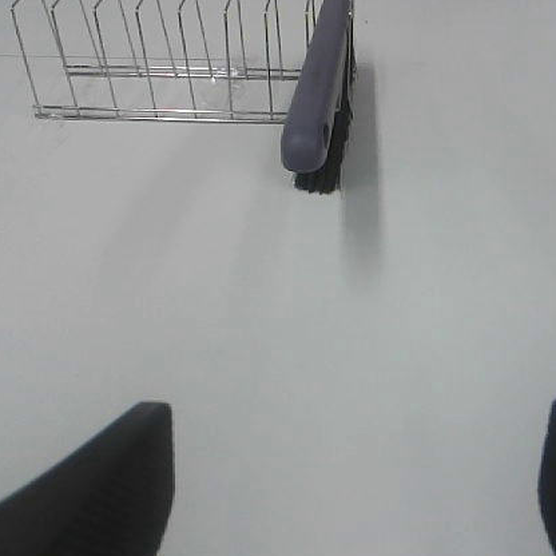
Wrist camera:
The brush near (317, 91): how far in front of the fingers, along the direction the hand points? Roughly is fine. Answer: 0.39 m
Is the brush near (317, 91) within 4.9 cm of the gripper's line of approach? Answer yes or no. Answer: yes
